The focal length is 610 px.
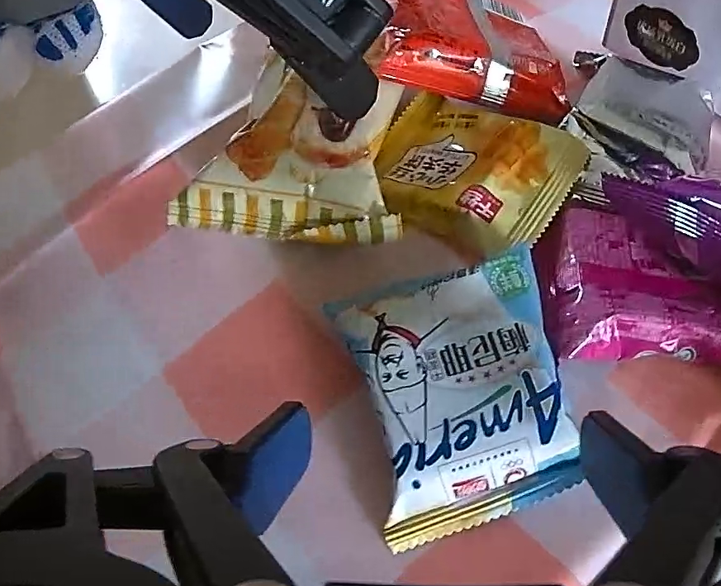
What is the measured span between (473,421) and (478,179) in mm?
89

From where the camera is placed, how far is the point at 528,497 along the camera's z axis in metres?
0.17

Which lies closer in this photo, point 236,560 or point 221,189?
point 236,560

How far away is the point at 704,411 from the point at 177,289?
197 mm

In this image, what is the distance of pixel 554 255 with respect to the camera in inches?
7.92

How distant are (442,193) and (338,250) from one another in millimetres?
46

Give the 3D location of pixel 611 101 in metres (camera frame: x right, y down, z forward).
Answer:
(0.102, -0.079, 0.228)

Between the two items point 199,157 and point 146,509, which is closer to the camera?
point 146,509

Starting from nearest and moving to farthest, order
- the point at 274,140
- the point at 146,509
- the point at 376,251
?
the point at 146,509, the point at 274,140, the point at 376,251

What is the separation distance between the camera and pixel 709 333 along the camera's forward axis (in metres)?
0.17

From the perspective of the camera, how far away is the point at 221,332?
22.0 centimetres

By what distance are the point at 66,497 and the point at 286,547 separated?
0.11 metres

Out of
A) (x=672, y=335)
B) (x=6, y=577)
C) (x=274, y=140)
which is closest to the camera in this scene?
(x=6, y=577)

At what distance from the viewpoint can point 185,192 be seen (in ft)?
0.69

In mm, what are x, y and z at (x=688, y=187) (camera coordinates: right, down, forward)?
(105, -34, 175)

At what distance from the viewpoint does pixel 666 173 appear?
0.21 metres

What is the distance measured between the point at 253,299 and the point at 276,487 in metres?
0.12

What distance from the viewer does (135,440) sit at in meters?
0.20

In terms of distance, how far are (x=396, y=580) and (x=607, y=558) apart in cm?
6.3

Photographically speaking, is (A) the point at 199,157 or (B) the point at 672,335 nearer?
(B) the point at 672,335

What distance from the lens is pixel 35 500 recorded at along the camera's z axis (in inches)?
3.11

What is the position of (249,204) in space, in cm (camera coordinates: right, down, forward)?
(-3.9, -3.0, 20.8)

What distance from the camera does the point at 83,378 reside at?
21.5cm
